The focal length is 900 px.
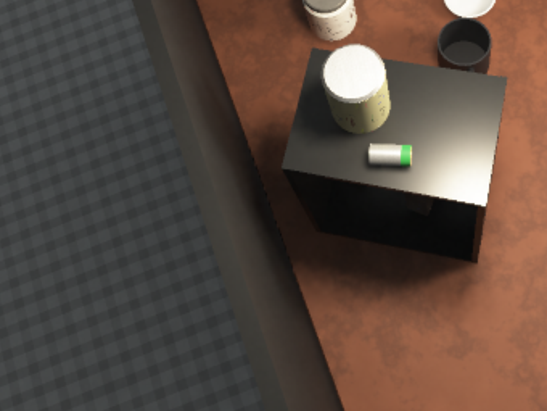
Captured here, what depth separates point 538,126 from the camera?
1.408m

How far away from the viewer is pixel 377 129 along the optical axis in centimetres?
111.2

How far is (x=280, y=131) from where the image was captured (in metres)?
1.485

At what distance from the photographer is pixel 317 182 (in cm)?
131.8

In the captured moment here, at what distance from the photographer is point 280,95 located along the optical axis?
1.503 m

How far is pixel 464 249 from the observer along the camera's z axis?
4.494 ft

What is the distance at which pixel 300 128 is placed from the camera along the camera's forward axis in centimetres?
113.1
